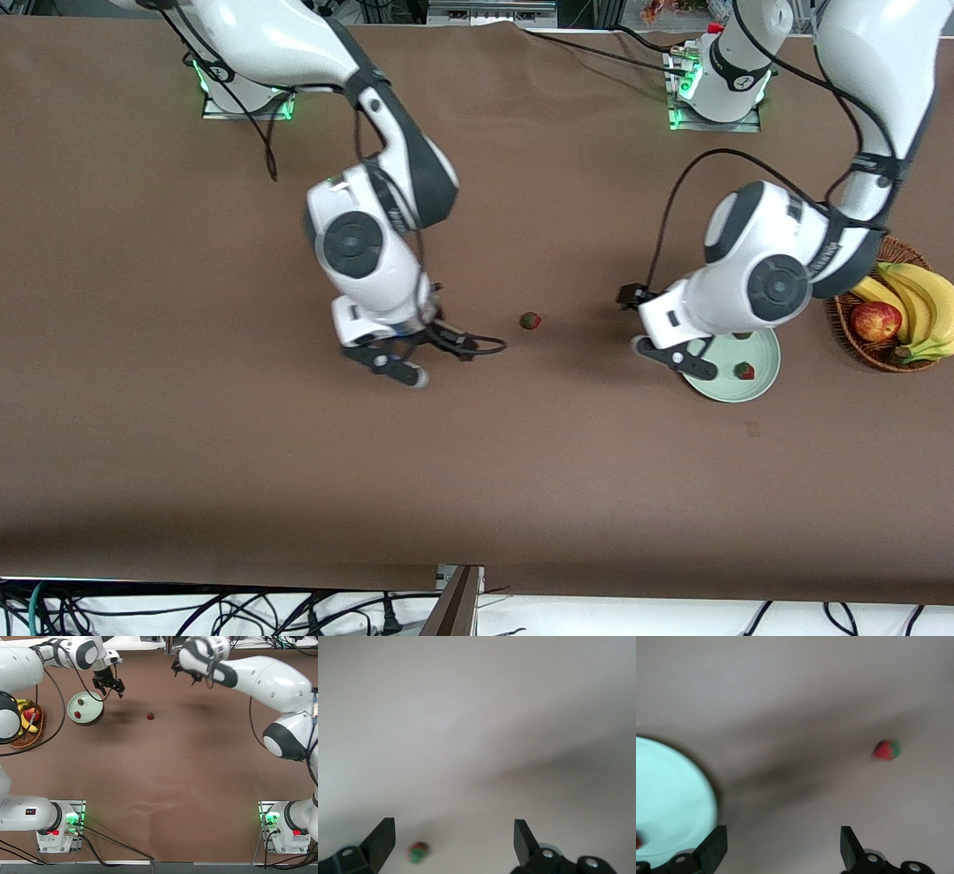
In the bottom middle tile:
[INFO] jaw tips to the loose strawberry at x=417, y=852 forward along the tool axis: 18.5cm
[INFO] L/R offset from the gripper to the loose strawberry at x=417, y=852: Left 8.1cm
